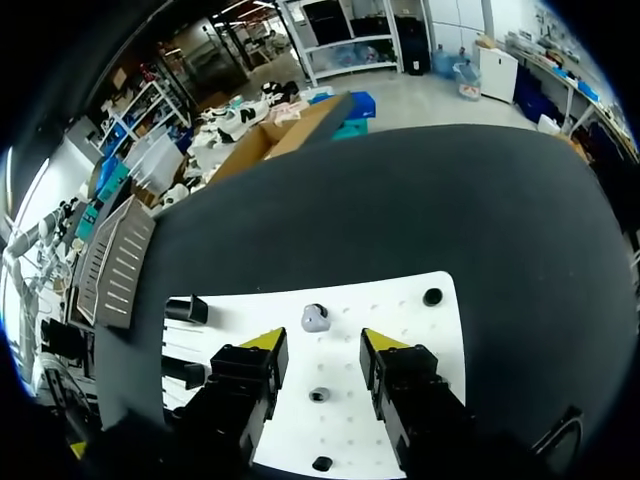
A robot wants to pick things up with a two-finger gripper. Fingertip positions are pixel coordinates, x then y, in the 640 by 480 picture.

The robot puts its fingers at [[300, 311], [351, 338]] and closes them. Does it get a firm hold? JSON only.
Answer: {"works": true}

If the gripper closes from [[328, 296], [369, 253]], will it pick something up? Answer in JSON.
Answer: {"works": false, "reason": "misses"}

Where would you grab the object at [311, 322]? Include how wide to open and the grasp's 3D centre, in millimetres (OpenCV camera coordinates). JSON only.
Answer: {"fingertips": [[302, 340], [343, 307]], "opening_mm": 36, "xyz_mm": [-1, 50, 137]}

